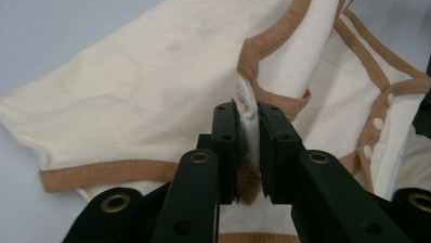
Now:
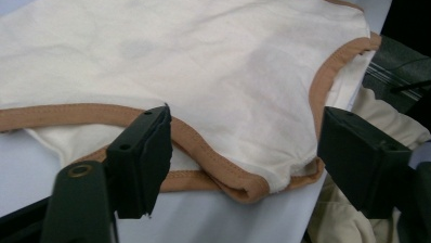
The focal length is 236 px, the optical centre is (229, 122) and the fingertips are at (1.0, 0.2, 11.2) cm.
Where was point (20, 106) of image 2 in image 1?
[72, 165]
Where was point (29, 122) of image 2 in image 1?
[81, 181]
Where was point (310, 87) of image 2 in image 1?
[357, 142]
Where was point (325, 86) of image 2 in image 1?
[372, 137]
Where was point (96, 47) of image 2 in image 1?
[140, 96]
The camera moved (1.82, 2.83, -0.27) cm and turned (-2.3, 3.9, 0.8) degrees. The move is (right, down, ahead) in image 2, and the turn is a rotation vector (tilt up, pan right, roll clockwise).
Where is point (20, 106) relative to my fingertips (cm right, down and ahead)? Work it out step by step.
In image 1: (72, 165)
Lens distortion: small
Without the rotation = (72, 165) rotated by (2.3, -3.9, -0.8) degrees = (49, 160)
Parallax in y = 160 − 106 = 54 px
Pixels from centre = 160 − 122 = 38 px
Depth = (focal length × move down − pixels from centre × move ahead) / parallax = (236 × 2.83 − 38 × (-0.27)) / 54 = (667.88 − (-10.26)) / 54 = 678.14 / 54 = 12.6 cm
Right of the camera = (x − centre x) × depth / focal length = (20 − 229) × 12.6 / 236 = -11.2 cm
Down from the camera = (y − centre y) × depth / focal length = (106 − 122) × 12.6 / 236 = -0.9 cm
Offset = (right, down, depth) − fingertips = (-11.2, -0.9, 12.6) − (1.0, 0.2, 11.2) = (-12.2, -1.1, 1.4) cm
Between the fingers? no
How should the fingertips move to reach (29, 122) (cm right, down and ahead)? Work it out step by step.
In image 1: (81, 181)
Lens distortion: small
Without the rotation = (81, 181) rotated by (2.3, -3.9, -0.8) degrees = (60, 176)
Parallax in y = 176 − 122 = 54 px
Pixels from centre = 176 − 122 = 54 px
Depth = (focal length × move down − pixels from centre × move ahead) / parallax = (236 × 2.83 − 54 × (-0.27)) / 54 = (667.88 − (-14.58)) / 54 = 682.46 / 54 = 12.6 cm
Right of the camera = (x − centre x) × depth / focal length = (29 − 229) × 12.6 / 236 = -10.7 cm
Down from the camera = (y − centre y) × depth / focal length = (122 − 122) × 12.6 / 236 = 0.0 cm
Offset = (right, down, depth) − fingertips = (-10.7, 0.0, 12.6) − (1.0, 0.2, 11.2) = (-11.7, -0.2, 1.4) cm
Between the fingers? no
